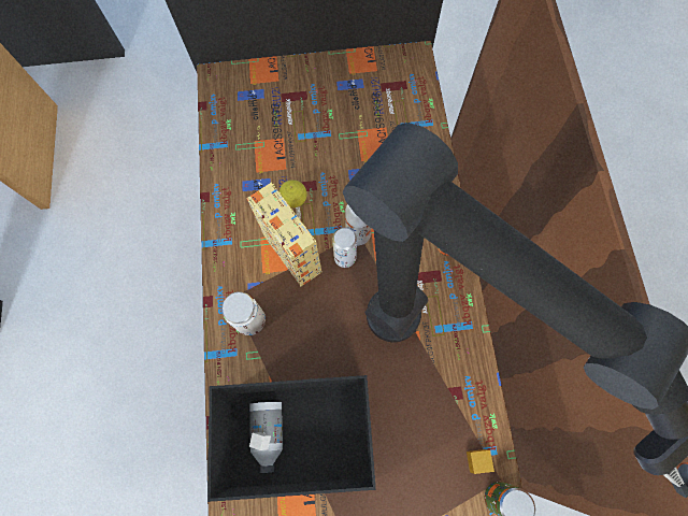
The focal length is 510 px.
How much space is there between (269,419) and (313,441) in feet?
0.382

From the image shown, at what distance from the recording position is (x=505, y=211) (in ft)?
4.758

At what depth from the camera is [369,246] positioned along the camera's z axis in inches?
48.34

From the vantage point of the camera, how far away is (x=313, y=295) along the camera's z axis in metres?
1.189

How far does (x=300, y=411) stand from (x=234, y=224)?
476 mm

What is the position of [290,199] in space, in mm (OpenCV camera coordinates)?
(-127, -140, 1211)

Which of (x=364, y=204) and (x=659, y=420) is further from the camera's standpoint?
(x=659, y=420)

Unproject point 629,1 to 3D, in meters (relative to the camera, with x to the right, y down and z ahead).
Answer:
(1.308, -1.175, 2.321)

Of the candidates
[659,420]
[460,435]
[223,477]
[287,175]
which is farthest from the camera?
[287,175]

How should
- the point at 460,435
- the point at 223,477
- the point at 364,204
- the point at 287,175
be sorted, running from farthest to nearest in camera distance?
1. the point at 287,175
2. the point at 460,435
3. the point at 223,477
4. the point at 364,204

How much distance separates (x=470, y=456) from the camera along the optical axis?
1.044 m

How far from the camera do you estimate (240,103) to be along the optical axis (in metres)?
1.361

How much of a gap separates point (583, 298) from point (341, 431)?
0.652m

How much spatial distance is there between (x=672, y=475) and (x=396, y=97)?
40.84 inches

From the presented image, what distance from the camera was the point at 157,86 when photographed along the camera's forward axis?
2209 millimetres

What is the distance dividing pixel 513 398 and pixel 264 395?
84.1 cm

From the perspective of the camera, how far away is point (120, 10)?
2344 mm

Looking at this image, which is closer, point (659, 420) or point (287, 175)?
point (659, 420)

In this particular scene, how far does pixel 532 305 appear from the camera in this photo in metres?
0.616

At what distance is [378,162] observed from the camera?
56.1 centimetres

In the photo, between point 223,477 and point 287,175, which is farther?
point 287,175

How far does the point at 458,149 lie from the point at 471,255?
4.506 ft

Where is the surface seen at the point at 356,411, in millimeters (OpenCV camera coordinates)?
(27, 334, 1103)
